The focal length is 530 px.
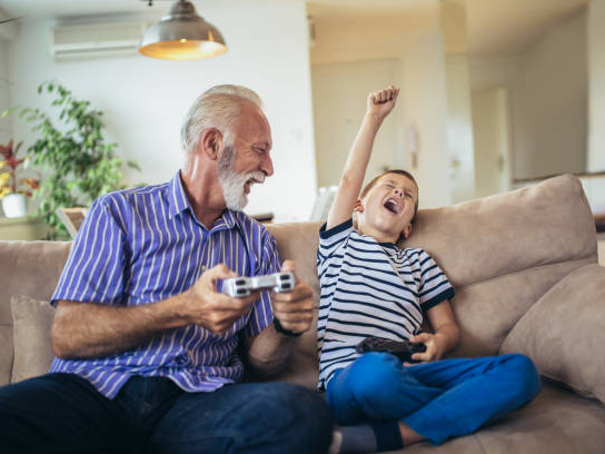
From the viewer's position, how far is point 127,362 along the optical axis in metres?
1.12

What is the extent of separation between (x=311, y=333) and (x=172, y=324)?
1.73ft

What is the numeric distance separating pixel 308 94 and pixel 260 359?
165 inches

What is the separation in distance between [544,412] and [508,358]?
15 cm

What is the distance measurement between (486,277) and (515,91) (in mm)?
3828

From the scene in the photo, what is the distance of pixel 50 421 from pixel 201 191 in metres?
0.64

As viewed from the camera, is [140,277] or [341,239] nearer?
[140,277]

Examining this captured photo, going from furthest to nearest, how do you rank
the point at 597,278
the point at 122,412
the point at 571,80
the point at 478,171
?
the point at 478,171
the point at 571,80
the point at 597,278
the point at 122,412

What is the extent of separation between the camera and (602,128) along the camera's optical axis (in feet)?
13.9

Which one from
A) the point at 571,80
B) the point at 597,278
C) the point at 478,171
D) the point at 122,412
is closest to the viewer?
the point at 122,412

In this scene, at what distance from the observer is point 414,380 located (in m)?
1.12

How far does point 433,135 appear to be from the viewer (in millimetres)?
6075

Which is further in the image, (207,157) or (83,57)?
(83,57)

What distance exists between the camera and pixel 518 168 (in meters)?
4.91

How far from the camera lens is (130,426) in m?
1.05

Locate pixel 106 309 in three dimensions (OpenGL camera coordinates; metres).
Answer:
(-0.41, -0.17, -1.10)

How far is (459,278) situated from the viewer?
1535mm

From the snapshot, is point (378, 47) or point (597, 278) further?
point (378, 47)

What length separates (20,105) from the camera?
508 centimetres

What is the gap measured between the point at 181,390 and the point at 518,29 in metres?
4.83

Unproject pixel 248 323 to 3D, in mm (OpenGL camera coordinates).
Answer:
(-138, -245, -1346)

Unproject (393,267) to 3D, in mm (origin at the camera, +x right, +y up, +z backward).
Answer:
(247, -111, -1445)

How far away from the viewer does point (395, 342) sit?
50.3 inches
